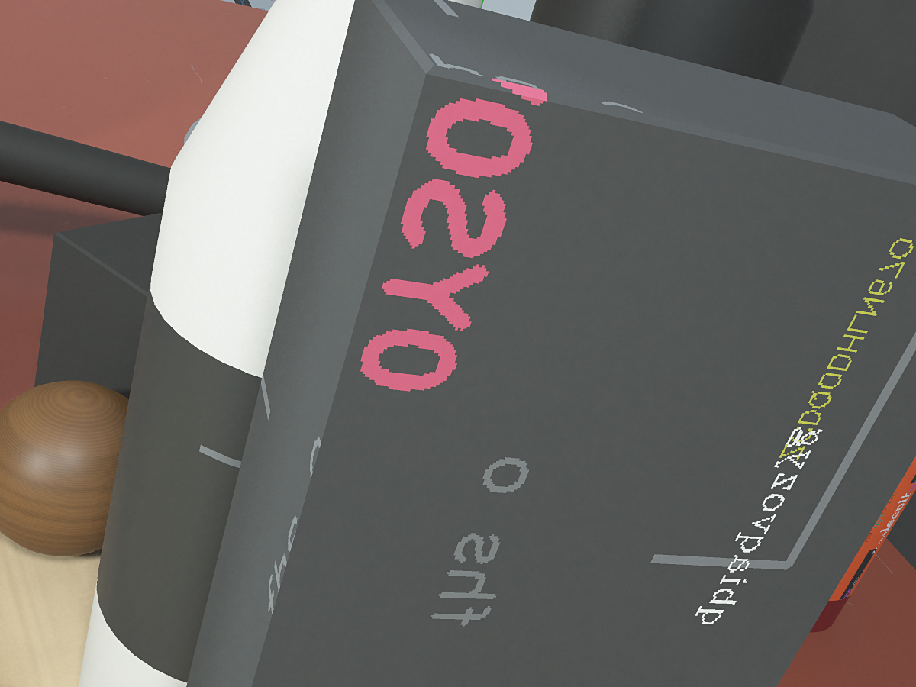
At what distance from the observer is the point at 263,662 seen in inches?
5.36

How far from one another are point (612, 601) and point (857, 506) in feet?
0.123

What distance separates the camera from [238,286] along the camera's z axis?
177 mm

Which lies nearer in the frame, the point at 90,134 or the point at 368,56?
the point at 368,56

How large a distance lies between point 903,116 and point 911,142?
695 millimetres

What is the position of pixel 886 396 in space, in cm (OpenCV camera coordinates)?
(5.7, 0.7, 14.0)

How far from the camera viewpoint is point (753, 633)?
0.524 feet

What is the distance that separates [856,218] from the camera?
0.404 feet

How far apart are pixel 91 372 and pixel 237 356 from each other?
152 mm

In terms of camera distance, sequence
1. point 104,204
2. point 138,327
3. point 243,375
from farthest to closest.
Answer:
point 104,204 > point 138,327 > point 243,375

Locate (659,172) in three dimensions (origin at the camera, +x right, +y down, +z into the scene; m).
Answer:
(0.022, -0.018, 0.113)

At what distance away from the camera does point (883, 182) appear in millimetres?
121

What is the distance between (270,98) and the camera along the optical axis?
0.565ft

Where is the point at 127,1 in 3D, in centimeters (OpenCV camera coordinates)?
(-25.1, -26.0, 80.3)

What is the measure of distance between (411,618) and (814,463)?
58 millimetres

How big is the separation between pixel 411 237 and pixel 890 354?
6.7 centimetres

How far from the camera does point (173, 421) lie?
19.3 cm

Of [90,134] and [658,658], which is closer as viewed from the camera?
[658,658]

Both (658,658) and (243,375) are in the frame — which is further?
(243,375)

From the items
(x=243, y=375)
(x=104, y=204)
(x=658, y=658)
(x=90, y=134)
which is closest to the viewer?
(x=658, y=658)

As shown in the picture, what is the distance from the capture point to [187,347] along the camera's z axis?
18.6 cm

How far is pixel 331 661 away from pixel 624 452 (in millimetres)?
47

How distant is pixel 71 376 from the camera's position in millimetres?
322
